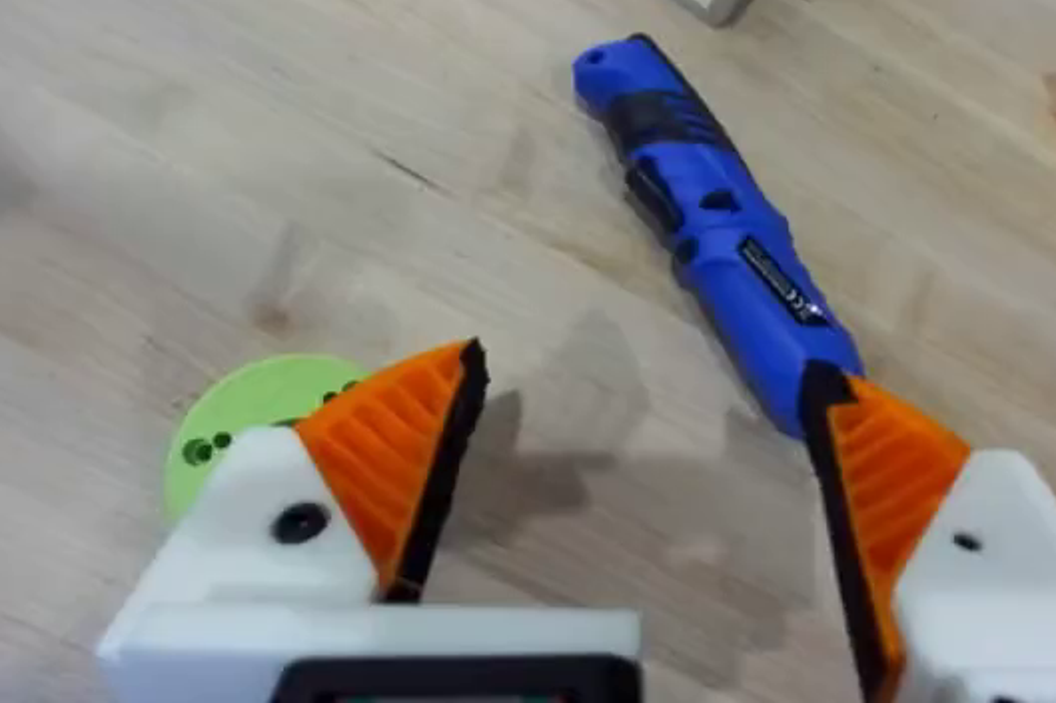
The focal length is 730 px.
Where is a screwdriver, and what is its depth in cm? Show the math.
Pixel: (717, 236)
Endpoints: (672, 256), (763, 198)
Apparent size = √((763 - 672)² + (256 - 198)²) = 108 px
Physical size ≈ 4.6 cm
Depth = focal length · physical size / apparent size = 730 · 4.6 / 108 = 31.1 cm
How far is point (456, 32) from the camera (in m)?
0.34
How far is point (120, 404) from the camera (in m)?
0.28
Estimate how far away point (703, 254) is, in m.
0.30
